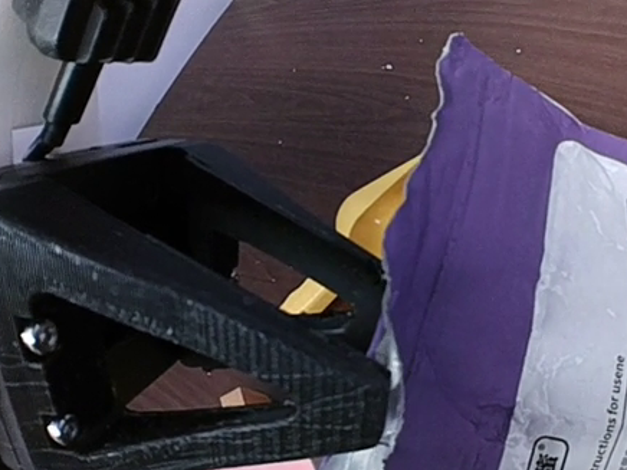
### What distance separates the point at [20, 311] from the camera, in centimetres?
8 cm

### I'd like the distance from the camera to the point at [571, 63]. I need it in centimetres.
40 cm

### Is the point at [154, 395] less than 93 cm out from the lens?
yep

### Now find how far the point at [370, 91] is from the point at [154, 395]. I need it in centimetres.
38 cm

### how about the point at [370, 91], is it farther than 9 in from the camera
yep

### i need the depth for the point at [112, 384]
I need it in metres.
0.10 m

